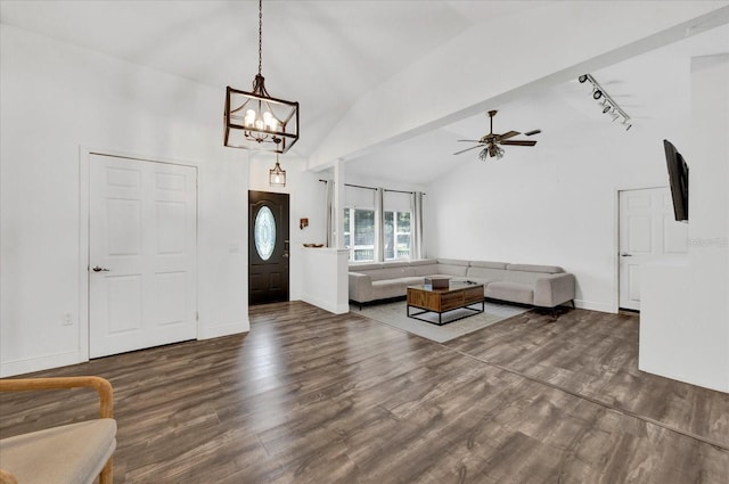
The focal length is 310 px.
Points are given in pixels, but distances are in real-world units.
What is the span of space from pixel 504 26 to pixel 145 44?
11.7ft

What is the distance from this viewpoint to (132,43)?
3146 mm

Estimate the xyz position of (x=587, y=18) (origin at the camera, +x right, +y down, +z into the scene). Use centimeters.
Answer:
(167, -168, 229)

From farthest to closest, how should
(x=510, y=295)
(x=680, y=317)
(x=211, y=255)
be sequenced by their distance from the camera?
(x=510, y=295) > (x=211, y=255) > (x=680, y=317)

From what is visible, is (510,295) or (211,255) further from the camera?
(510,295)

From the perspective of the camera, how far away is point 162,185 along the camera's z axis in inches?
144

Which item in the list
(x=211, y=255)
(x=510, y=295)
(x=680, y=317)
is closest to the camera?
(x=680, y=317)

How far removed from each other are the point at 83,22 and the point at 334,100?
9.29 feet

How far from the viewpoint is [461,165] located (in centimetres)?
764

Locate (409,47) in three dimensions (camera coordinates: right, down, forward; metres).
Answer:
(0.51, -2.22, 3.47)

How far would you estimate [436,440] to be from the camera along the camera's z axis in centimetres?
197

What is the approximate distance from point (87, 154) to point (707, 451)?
18.6ft

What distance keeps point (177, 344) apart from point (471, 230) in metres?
6.41

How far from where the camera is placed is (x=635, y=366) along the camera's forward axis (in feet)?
10.1

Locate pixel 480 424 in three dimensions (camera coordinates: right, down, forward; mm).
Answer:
(810, 1277, 2137)

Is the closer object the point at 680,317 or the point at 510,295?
the point at 680,317

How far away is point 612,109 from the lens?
13.9ft

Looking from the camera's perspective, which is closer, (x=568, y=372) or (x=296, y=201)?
(x=568, y=372)

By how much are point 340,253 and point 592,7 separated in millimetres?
4057

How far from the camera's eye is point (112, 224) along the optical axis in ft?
11.1

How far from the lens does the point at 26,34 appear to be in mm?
2926

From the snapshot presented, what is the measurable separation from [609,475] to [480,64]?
330 centimetres

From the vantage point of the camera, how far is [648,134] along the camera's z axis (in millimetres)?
4848
